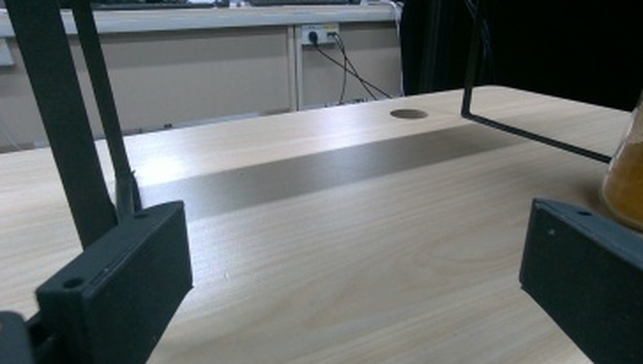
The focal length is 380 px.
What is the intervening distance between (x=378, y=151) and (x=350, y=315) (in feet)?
0.888

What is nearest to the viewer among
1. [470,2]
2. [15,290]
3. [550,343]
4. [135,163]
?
[550,343]

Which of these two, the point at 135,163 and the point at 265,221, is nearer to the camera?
the point at 265,221

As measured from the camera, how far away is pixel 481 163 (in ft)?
1.392

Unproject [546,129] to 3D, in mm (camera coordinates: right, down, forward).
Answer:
(312, -72, 528)

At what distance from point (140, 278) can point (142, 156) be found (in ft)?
1.347

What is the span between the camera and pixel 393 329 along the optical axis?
0.209 meters

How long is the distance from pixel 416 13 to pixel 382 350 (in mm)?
1691

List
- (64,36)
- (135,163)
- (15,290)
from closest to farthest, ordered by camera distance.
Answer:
(64,36) → (15,290) → (135,163)

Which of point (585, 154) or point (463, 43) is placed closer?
point (585, 154)

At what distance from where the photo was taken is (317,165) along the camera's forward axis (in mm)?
422

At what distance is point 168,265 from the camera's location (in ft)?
0.282

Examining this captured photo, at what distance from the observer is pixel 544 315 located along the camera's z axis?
8.52 inches

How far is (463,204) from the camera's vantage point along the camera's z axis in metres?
0.340

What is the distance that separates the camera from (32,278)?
0.249m

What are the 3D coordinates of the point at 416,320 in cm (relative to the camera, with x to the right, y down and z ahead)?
(5.4, 7.9, 21.5)

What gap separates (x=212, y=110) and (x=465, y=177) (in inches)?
47.69

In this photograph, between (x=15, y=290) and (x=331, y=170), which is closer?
(x=15, y=290)

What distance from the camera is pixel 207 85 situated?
4.577 feet

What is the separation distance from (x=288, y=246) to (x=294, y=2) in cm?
150.6

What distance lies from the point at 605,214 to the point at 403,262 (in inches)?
7.83

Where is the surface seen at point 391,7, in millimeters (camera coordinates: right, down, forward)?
(297, -738, 1634)

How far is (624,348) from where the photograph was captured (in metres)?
0.073
